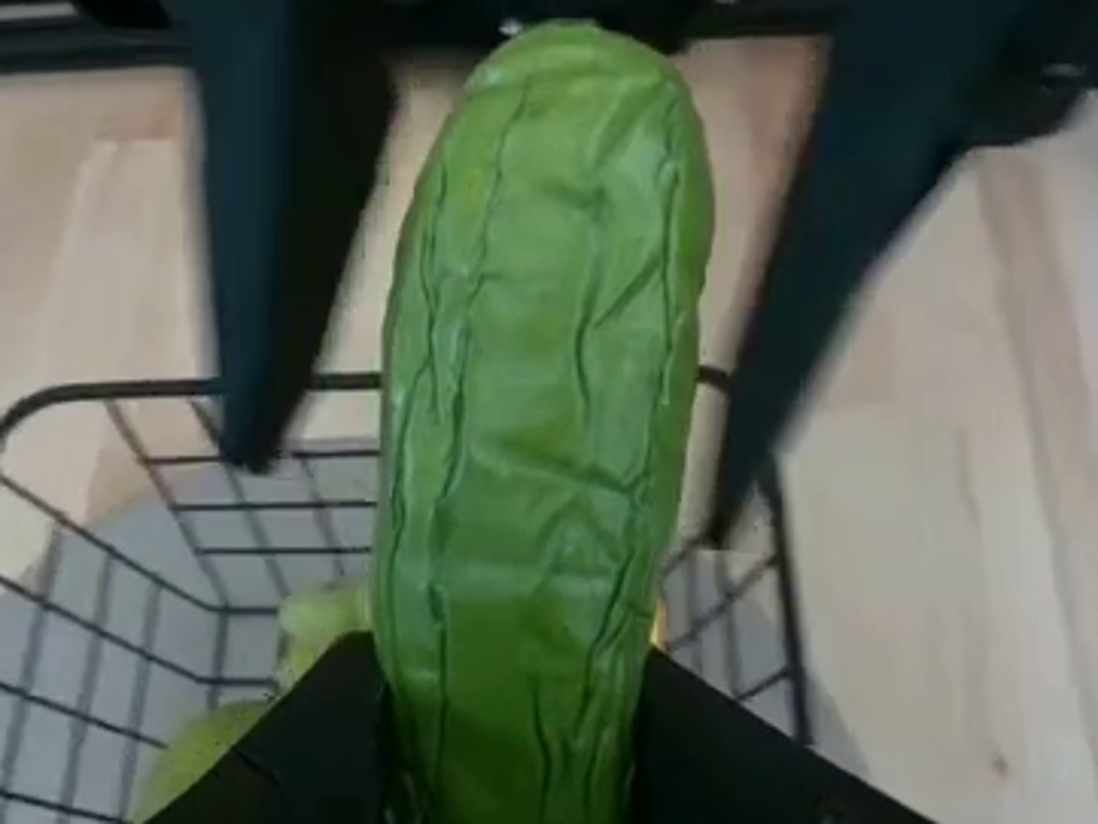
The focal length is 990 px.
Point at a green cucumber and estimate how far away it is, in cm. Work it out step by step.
Pixel: (539, 424)
Edge pixels: (376, 532), (661, 556)
Size in the image = √((661 − 376)² + (556 − 532)²) = 286 px
Real size ≈ 2.5 cm
Depth = focal length × real size ÷ size in the image = 990 × 2.5 ÷ 286 = 8.7 cm
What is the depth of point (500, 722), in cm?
8.3
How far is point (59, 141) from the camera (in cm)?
57.2
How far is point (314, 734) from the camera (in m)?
0.079
